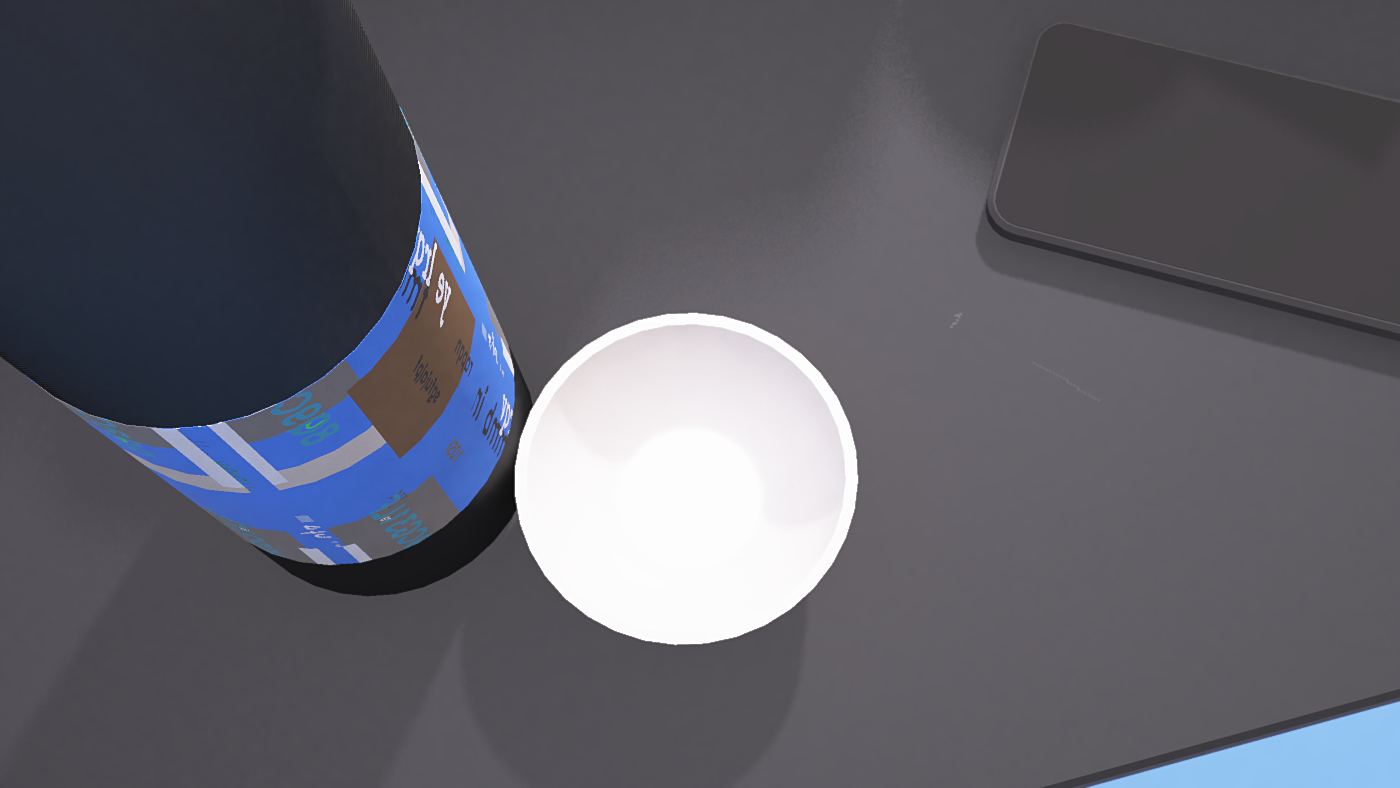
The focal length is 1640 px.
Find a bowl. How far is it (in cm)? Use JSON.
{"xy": [686, 478], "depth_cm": 45.2}
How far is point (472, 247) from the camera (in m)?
0.48
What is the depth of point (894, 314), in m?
0.47
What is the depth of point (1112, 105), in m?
0.48
